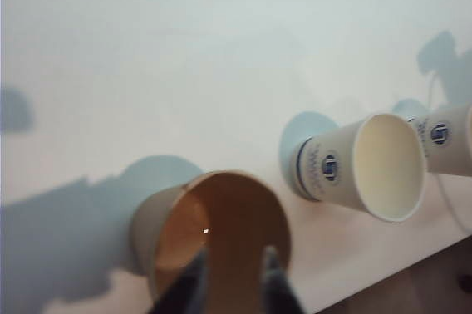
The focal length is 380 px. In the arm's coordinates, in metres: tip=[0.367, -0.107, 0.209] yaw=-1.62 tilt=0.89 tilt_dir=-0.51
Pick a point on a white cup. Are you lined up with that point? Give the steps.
White cup: at (364, 164)
Spot straight below the gripper: (153, 242)
Error right in the picture ≈ 0.154 m
Error up in the picture ≈ 0.052 m
Picture right, in the arm's axes = (cos(yaw), sin(yaw)) = (cos(-1.62), sin(-1.62)) = (-0.049, -0.999)
Picture up, in the arm's axes = (-sin(yaw), cos(yaw)) = (0.999, -0.049)
Move = error right × picture right + error up × picture up = 0.154 × (-0.049, -0.999) + 0.052 × (0.999, -0.049) = (0.044, -0.156) m
New position = tip + move = (0.367, -0.107) + (0.044, -0.156) = (0.411, -0.263) m
Distance to move = √(0.044² + (-0.156)²) = 0.162 m
Lined up (within 0.02 m)? 0.162 ≥ 0.02, so no
